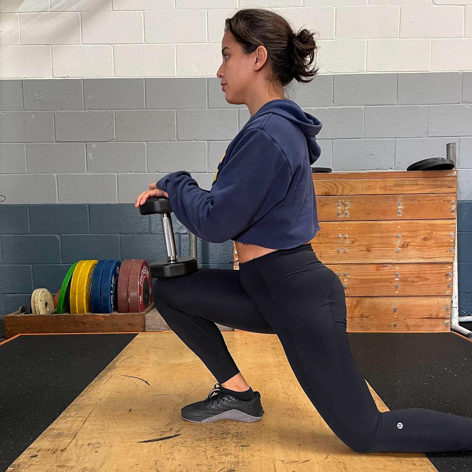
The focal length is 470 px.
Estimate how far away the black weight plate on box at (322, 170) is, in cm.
314.6
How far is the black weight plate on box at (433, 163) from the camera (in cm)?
303.1
